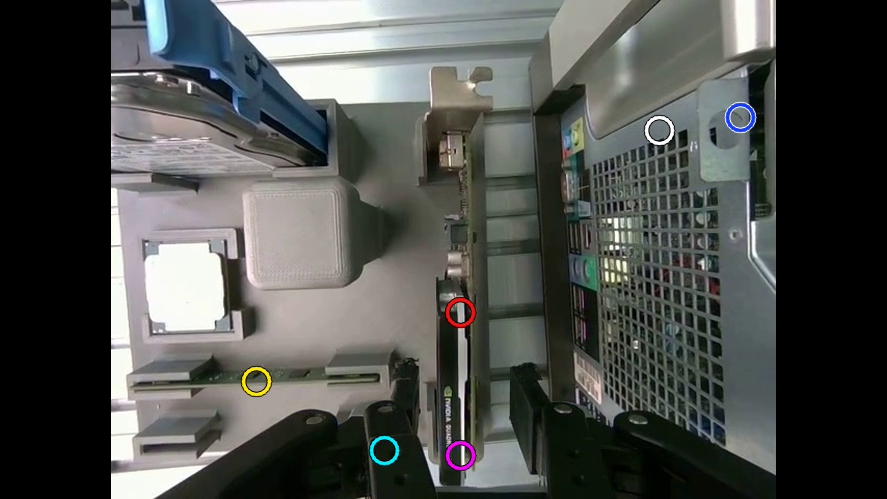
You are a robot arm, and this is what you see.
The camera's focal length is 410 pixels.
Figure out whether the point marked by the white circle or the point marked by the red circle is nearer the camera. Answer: point marked by the white circle
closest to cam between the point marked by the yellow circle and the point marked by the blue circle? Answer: point marked by the blue circle
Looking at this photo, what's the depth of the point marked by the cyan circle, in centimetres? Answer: 8.7
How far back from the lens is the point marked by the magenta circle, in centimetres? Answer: 18.0
